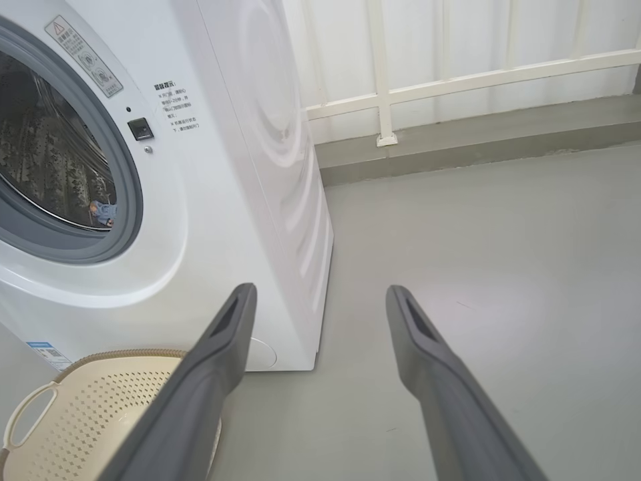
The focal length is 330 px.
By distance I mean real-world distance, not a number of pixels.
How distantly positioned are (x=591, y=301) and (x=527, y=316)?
0.110m

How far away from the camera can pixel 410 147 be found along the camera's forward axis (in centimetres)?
105.0

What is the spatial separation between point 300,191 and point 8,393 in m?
0.790

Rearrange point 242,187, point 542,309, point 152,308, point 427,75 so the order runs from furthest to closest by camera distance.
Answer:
point 427,75
point 542,309
point 152,308
point 242,187

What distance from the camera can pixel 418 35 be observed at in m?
0.954

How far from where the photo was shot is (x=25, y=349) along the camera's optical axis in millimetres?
768

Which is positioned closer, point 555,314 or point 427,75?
point 555,314

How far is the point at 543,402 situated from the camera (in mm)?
439

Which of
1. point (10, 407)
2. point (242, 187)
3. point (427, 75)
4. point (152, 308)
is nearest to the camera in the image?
point (242, 187)

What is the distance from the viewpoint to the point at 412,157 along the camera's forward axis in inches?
40.34

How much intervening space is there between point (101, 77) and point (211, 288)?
27.2 centimetres

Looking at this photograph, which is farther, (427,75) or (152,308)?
(427,75)

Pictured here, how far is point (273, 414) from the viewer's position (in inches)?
20.13

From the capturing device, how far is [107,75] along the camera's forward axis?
1.006 feet

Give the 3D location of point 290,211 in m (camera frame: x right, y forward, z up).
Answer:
(-0.046, 0.506, 0.045)

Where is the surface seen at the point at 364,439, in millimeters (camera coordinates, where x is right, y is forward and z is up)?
(62, 452, -275)

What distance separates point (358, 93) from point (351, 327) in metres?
0.768

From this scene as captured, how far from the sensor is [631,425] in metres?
0.389

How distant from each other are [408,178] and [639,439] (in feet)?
2.637

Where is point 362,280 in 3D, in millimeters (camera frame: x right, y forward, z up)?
(93, 718, -87)

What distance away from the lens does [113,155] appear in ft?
1.168

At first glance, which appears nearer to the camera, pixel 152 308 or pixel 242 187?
pixel 242 187

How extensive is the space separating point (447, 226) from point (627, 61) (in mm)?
734
